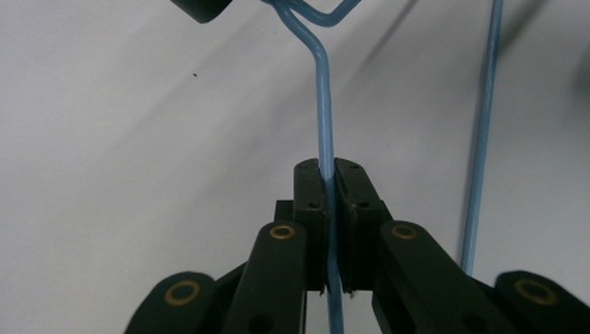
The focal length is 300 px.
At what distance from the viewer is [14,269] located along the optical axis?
0.130m

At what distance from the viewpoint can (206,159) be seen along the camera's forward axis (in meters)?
0.144

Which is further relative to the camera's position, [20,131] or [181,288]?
[20,131]

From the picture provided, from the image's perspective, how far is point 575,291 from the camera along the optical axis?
0.422 feet

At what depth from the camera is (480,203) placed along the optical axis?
139 millimetres

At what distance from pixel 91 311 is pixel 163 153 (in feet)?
0.239

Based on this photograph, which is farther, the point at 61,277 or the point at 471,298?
the point at 61,277

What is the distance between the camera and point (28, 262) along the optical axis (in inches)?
5.15

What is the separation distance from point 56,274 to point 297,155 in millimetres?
117

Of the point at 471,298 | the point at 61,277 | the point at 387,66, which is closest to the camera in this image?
the point at 471,298

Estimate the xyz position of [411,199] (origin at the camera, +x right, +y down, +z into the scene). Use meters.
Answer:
(0.053, 0.015, 0.139)

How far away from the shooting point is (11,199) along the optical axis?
139mm

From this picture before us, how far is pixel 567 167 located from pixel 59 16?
27.6 centimetres

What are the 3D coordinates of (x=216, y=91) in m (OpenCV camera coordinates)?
(-0.040, -0.039, 0.154)

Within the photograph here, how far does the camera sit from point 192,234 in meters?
0.134

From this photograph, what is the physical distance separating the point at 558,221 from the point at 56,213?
0.229 m

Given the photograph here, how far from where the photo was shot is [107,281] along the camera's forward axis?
0.128m
